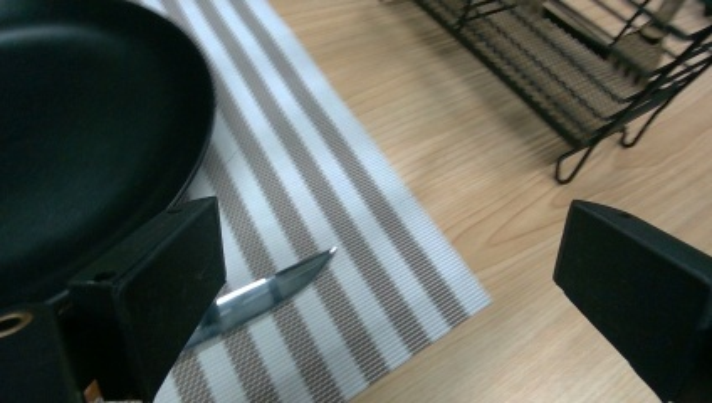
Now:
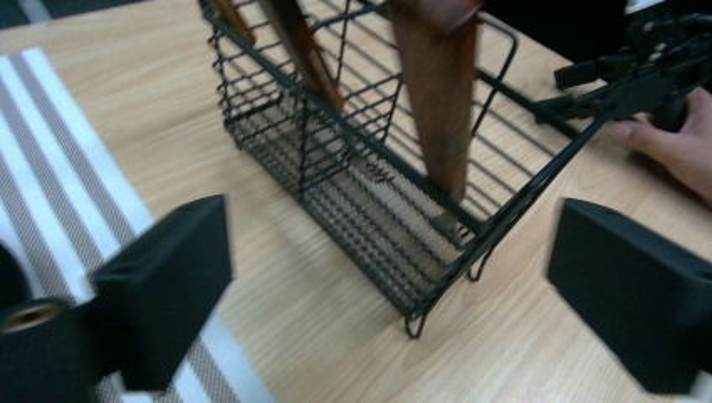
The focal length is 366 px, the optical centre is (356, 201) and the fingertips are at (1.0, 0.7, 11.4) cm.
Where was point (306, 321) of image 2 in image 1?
[452, 150]
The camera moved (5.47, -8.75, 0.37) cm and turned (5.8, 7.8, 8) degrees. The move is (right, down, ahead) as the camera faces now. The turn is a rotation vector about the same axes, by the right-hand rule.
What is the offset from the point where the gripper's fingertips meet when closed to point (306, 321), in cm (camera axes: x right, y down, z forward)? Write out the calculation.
Same point in image 1: (452, 150)
Lens distortion: small
With the camera's turn undone = (452, 150) rotated by (-5.8, -7.8, -8) degrees = (395, 179)
Parallax in y = 179 - 321 = -142 px
Pixels from centre = 179 - 201 = -22 px
Depth = (focal length * move down - pixels from centre * move ahead) / parallax = (366 * (-8.75) - (-22) * 0.37) / (-142) = (-3202.5 - (-8.14)) / (-142) = -3194.36 / (-142) = 22.5 cm
Right of the camera = (x - centre x) * depth / focal length = (306 - 356) * 22.5 / 366 = -3.1 cm
Down from the camera = (y - centre y) * depth / focal length = (321 - 201) * 22.5 / 366 = 7.4 cm
From the fingertips = (right, down, depth) - fingertips = (-3.1, 7.4, 22.5) - (1.0, 0.7, 11.4) = (-4.1, 6.7, 11.1) cm
Would the fingertips close on that exact spot? no
